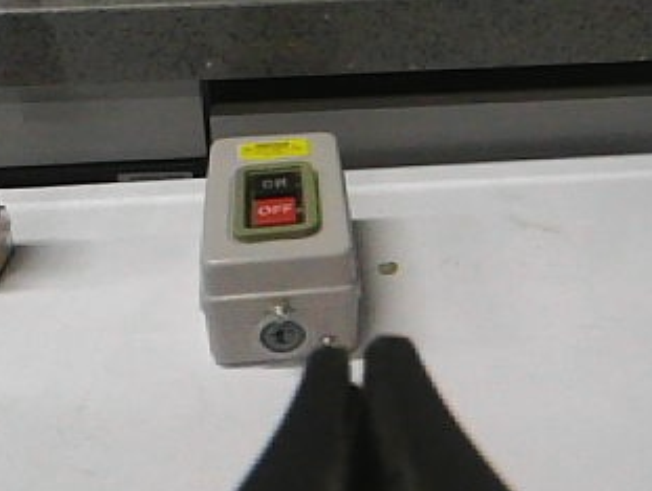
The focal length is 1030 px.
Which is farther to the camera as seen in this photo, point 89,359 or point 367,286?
point 367,286

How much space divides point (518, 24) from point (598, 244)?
112 mm

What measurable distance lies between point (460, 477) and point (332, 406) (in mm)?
16

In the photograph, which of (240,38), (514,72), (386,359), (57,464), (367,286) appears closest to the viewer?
(386,359)

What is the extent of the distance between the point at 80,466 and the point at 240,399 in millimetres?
61

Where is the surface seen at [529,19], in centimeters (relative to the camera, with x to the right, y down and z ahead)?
(9.8, -10.9, 48.9)

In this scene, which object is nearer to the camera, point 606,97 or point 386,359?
point 386,359

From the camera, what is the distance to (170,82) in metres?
0.517

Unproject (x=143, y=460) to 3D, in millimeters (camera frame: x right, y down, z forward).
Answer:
(-63, 73, 368)

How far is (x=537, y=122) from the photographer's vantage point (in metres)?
0.537

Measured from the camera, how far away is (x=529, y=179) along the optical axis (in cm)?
52.5

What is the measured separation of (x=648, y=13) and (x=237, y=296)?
0.823 feet

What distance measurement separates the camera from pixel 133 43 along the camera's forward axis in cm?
48.7

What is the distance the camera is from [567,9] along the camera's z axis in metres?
0.486

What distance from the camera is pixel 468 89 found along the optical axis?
0.532m

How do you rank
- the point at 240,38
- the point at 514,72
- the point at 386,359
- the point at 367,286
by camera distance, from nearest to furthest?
the point at 386,359 < the point at 367,286 < the point at 240,38 < the point at 514,72

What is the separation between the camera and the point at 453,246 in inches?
18.68

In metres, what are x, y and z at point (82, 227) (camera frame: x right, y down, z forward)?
(-0.116, -0.009, 0.499)

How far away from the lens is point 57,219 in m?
0.505

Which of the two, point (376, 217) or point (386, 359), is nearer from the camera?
point (386, 359)

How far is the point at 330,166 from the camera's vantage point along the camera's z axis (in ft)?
1.431

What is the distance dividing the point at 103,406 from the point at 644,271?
0.233 m

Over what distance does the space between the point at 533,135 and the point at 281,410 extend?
0.231m
